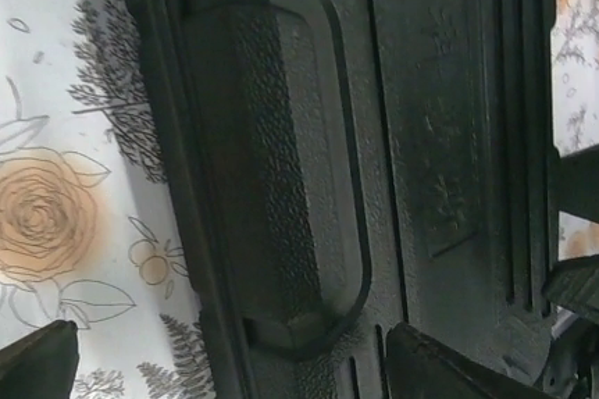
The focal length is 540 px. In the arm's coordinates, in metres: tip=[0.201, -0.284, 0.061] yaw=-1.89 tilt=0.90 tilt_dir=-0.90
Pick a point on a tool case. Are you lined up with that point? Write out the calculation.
Tool case: at (348, 77)
Spot straight below the gripper: (147, 297)
Offset right in the picture: about 0.024 m
Offset up in the picture: about 0.068 m
Picture right, in the arm's axes = (cos(yaw), sin(yaw)) = (cos(-1.89), sin(-1.89)) = (-0.314, -0.949)
Picture up, in the arm's axes = (-sin(yaw), cos(yaw)) = (0.949, -0.314)
Move = offset right * picture right + offset up * picture up = 0.024 * (-0.314, -0.949) + 0.068 * (0.949, -0.314) = (0.057, -0.044) m
Goal = tip + move = (0.201, -0.284) + (0.057, -0.044) = (0.258, -0.328) m
Distance to move = sqrt(0.057^2 + (-0.044)^2) = 0.072 m
Lined up (within 0.02 m)? 0.072 >= 0.02, so no
